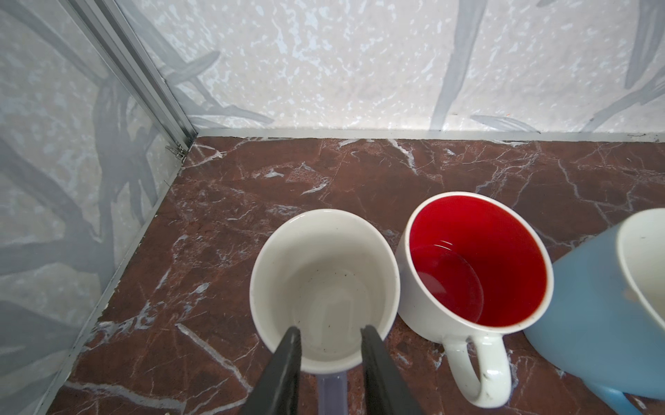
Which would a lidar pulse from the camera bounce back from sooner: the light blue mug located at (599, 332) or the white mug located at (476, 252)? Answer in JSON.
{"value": "the light blue mug"}
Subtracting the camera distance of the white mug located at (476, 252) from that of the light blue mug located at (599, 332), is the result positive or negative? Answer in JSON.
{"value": "negative"}
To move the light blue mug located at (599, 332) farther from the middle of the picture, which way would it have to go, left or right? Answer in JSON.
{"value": "right"}
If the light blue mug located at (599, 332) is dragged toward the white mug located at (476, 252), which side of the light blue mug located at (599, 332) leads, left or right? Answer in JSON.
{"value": "left"}
